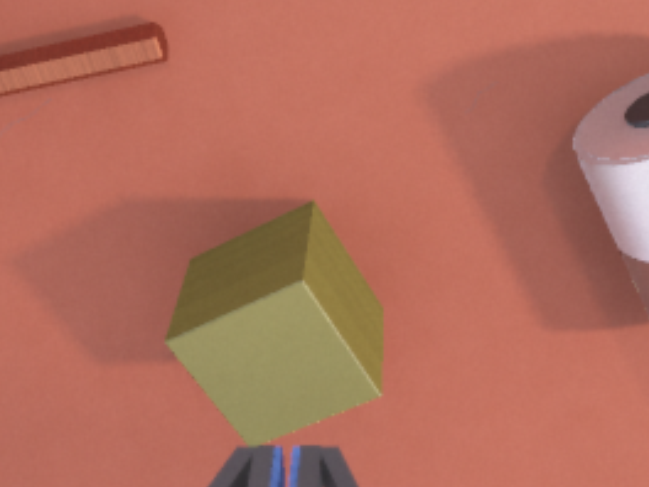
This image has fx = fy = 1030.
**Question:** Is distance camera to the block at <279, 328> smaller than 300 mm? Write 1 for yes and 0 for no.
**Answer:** 1

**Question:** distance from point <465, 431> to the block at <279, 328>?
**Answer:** It comes to 76 mm.

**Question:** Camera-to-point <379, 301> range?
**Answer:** About 236 mm from the camera.

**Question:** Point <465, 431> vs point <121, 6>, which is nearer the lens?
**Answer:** I'd say point <121, 6>.

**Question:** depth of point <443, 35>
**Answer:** It's roughly 203 mm from the lens.

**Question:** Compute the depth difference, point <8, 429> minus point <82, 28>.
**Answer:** It's 56 mm deeper.

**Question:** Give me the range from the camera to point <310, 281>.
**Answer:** The camera is 199 mm from point <310, 281>.

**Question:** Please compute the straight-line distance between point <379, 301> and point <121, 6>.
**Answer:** That's roughly 84 mm.

